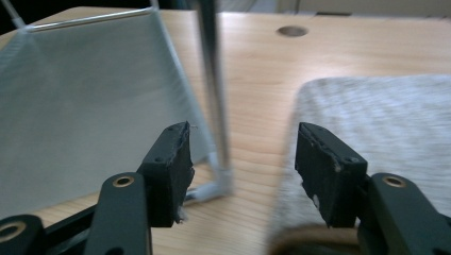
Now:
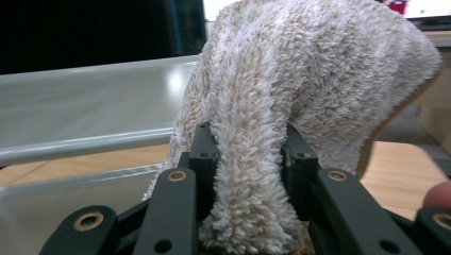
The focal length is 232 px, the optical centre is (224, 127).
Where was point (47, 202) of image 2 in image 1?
[16, 75]
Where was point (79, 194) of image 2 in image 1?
[53, 69]
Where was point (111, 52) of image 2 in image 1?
out of view
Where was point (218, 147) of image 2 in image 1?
moved
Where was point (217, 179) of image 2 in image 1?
moved
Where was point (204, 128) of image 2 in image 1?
on the gripper
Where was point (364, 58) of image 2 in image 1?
out of view
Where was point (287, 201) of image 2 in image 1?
moved
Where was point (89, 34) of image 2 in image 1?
out of view
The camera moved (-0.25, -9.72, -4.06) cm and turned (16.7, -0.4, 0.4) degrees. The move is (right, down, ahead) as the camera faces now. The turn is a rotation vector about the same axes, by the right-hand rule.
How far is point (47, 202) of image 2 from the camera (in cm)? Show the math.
Match in image 1: (16, 75)
Lens distortion: small
Without the rotation = (16, 75) rotated by (-16.7, 0.4, -0.4) degrees = (23, 145)
Shift in y = 145 - 202 = -57 px
Pixels from centre = 145 - 127 = 18 px
Depth = (focal length * move down - pixels from centre * move ahead) / shift = (232 * (-9.72) - 18 * (-4.06)) / (-57) = (-2255.04 - (-73.08)) / (-57) = -2181.96 / (-57) = 38.3 cm
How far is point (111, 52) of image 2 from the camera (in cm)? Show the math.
Match in image 1: out of view, so can't triangulate
Depth ≈ 135.1 cm
